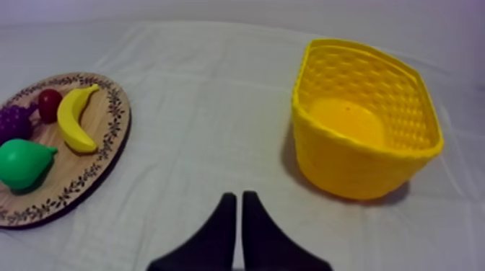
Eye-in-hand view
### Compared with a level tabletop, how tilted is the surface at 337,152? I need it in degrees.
82 deg

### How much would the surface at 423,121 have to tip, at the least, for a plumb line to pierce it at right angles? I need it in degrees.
83 deg

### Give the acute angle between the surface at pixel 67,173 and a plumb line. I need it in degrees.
81 deg

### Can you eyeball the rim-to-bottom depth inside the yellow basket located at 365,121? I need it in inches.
4 inches

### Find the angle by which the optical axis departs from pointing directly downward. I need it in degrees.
43 deg

